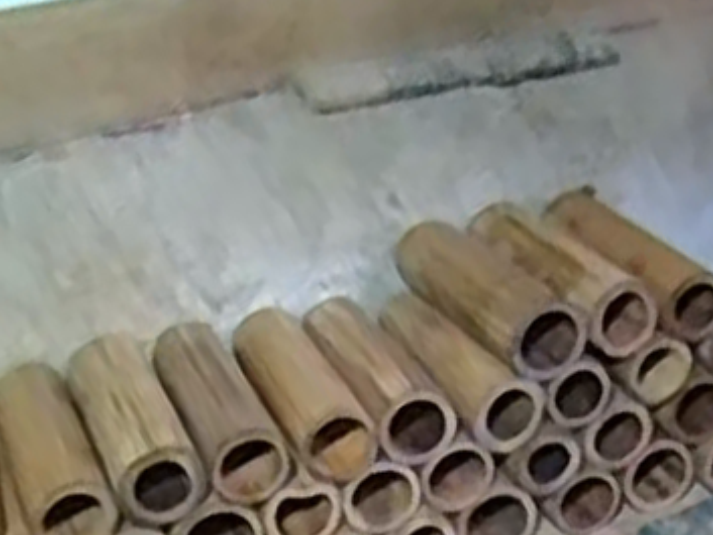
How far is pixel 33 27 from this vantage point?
2.990 ft

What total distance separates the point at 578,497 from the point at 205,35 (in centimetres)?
42.0

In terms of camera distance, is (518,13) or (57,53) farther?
(518,13)

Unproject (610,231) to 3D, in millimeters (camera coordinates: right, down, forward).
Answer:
(189, -27, 987)

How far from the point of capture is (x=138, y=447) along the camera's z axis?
82.9cm

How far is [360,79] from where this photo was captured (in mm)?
997

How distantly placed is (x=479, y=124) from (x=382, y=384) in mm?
246

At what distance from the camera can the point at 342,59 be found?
1.032 m

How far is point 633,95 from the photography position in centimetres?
105.3

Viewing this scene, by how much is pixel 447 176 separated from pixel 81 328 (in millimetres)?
290

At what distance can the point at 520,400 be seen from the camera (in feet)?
2.943

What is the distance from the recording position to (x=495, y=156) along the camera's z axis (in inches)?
40.71

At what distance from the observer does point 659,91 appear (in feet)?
3.488

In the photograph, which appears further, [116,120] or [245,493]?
[116,120]

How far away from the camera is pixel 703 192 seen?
111.8 centimetres

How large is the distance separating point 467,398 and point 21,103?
36.9 cm

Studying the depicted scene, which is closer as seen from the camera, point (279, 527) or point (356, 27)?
point (279, 527)

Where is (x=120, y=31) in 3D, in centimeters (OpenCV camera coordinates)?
(-15.8, -15.9, 93.1)

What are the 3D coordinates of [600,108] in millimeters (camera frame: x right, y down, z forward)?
(192, -126, 1047)

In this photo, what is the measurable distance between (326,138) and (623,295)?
0.248 m

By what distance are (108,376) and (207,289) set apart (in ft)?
0.362
